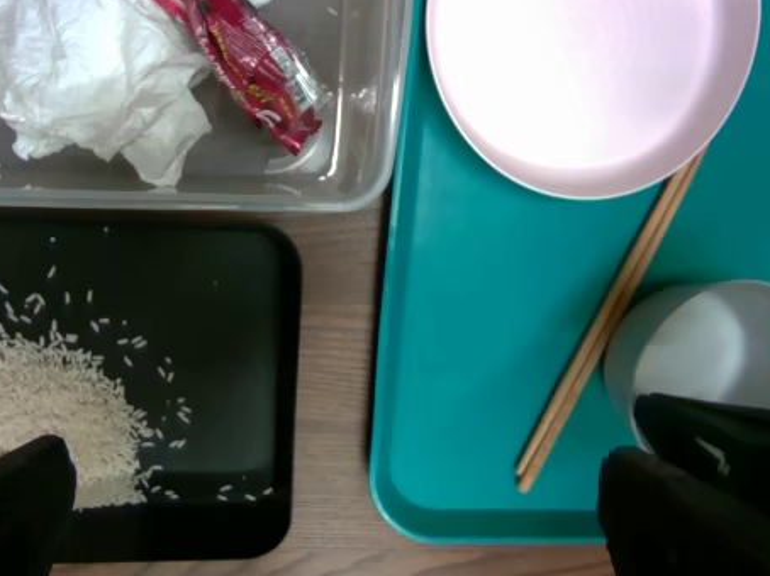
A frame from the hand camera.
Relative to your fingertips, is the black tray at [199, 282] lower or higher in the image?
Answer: higher
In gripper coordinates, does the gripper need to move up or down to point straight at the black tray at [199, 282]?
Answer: down
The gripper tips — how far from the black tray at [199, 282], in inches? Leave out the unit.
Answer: 9.1
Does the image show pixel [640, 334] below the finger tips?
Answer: no
